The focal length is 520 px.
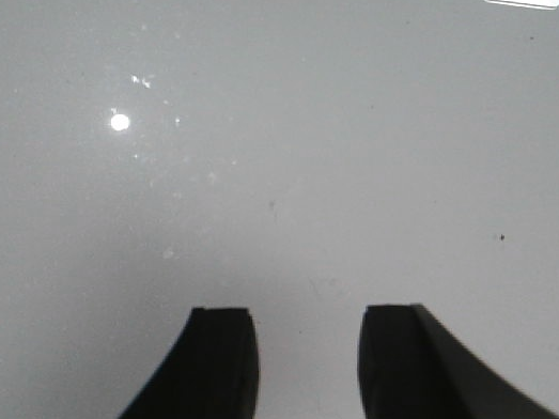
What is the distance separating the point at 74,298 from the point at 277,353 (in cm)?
12.0

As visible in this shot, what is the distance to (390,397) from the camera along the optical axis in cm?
8.5

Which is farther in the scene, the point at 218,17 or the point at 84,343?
the point at 218,17

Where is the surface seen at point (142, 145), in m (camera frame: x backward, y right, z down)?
(-0.347, -0.089, -0.042)

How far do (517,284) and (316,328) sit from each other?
0.429 feet

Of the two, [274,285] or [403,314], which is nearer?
[403,314]

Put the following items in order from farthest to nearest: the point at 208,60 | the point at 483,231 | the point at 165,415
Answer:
the point at 208,60 > the point at 483,231 > the point at 165,415

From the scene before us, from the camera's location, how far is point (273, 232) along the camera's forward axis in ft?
1.083

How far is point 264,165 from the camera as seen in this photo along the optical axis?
0.348m

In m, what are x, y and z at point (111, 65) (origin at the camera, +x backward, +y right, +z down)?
(-0.369, -0.116, -0.100)

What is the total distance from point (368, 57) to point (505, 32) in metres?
0.114

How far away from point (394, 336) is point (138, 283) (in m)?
0.239

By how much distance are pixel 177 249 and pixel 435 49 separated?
0.796ft

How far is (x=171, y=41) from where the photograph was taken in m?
0.381

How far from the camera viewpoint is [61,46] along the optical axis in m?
0.372

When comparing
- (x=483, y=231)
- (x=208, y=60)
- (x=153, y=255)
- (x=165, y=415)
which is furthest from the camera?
(x=208, y=60)

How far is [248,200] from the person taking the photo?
1.107 feet

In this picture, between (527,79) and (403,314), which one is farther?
(527,79)

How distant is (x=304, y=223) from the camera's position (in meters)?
0.334

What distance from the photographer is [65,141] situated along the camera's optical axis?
1.130ft

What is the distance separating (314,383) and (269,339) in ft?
0.114

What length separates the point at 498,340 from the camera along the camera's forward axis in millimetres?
313

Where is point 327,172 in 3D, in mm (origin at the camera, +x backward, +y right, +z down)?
(-349, 32, -25)
